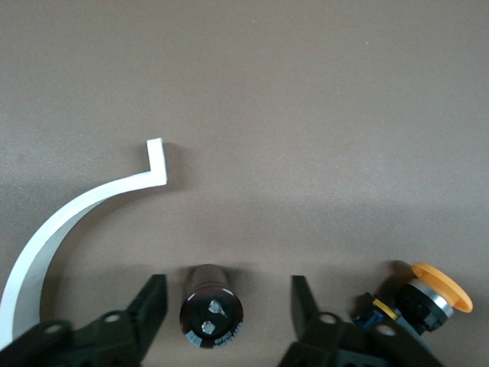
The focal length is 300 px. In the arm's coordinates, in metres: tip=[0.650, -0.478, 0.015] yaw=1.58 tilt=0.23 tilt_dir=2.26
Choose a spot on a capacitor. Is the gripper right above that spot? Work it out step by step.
Capacitor: pixel (212, 313)
Where the gripper would land: (228, 298)
Error right in the image: about -0.011 m
Error up in the image: about 0.003 m
Image right, in the arm's axes = (cos(yaw), sin(yaw)) = (cos(1.58), sin(1.58)) = (-0.009, 1.000)
Image up, in the arm's axes = (-sin(yaw), cos(yaw)) = (-1.000, -0.009)
Move = error right * image right + error up * image up = -0.011 * (-0.009, 1.000) + 0.003 * (-1.000, -0.009) = (-0.003, -0.011) m
New position = tip + move = (0.650, -0.478) + (-0.003, -0.011) = (0.647, -0.489) m
Distance to move = sqrt((-0.003)^2 + (-0.011)^2) = 0.011 m
Lined up (within 0.02 m)? 0.011 < 0.02, so yes
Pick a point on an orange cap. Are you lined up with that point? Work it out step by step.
Orange cap: pixel (443, 286)
Where the gripper would land: (228, 298)
Error right in the image: about 0.138 m
Error up in the image: about -0.002 m
Image right, in the arm's axes = (cos(yaw), sin(yaw)) = (cos(1.58), sin(1.58)) = (-0.009, 1.000)
Image up, in the arm's axes = (-sin(yaw), cos(yaw)) = (-1.000, -0.009)
Move = error right * image right + error up * image up = 0.138 * (-0.009, 1.000) + (-0.002) * (-1.000, -0.009) = (0.001, 0.138) m
New position = tip + move = (0.650, -0.478) + (0.001, 0.138) = (0.651, -0.340) m
Distance to move = sqrt(0.001^2 + 0.138^2) = 0.138 m
Lined up (within 0.02 m)? 0.138 >= 0.02, so no
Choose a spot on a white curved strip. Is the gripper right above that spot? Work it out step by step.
White curved strip: pixel (69, 222)
Where the gripper would land: (228, 298)
Error right in the image: about -0.082 m
Error up in the image: about 0.044 m
Image right, in the arm's axes = (cos(yaw), sin(yaw)) = (cos(1.58), sin(1.58)) = (-0.009, 1.000)
Image up, in the arm's axes = (-sin(yaw), cos(yaw)) = (-1.000, -0.009)
Move = error right * image right + error up * image up = -0.082 * (-0.009, 1.000) + 0.044 * (-1.000, -0.009) = (-0.043, -0.082) m
New position = tip + move = (0.650, -0.478) + (-0.043, -0.082) = (0.607, -0.560) m
Distance to move = sqrt((-0.043)^2 + (-0.082)^2) = 0.093 m
Lined up (within 0.02 m)? 0.093 >= 0.02, so no
